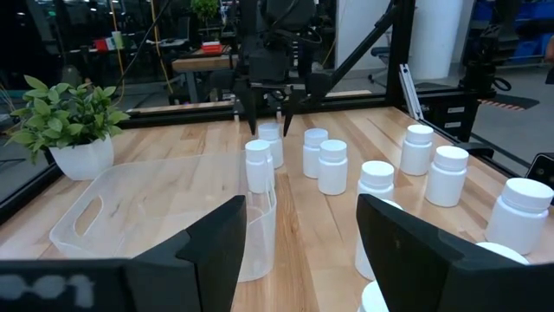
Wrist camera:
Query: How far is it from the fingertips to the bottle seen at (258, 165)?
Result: Around 28.2 cm, I'd say.
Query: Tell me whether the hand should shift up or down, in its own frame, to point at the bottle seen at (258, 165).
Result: It's down.
